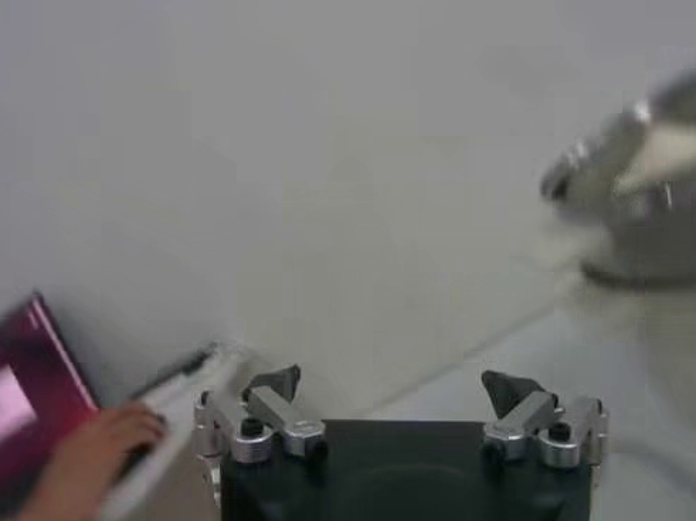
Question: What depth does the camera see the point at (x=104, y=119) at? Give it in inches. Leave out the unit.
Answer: 27.8

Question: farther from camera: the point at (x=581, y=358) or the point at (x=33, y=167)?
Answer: point at (x=33, y=167)

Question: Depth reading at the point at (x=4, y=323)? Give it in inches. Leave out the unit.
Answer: 31.0

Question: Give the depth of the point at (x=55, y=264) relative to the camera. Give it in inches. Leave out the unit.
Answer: 30.4

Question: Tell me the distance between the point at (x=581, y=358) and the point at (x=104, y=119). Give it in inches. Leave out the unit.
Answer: 28.7

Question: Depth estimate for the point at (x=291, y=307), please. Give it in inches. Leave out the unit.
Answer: 28.3

